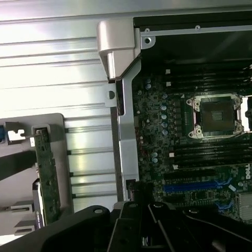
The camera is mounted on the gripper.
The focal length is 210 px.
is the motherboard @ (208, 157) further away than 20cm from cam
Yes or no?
yes
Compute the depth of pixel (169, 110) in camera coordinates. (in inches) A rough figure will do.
I'd estimate 14in.
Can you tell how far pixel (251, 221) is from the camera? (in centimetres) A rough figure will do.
Pixel (251, 221) sits about 35cm away.
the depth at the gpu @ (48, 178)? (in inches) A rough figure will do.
Somewhere near 12in.
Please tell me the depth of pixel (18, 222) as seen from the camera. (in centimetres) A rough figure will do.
It's roughly 36cm from the lens.
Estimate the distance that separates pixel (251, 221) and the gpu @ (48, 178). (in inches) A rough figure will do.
14in or so.
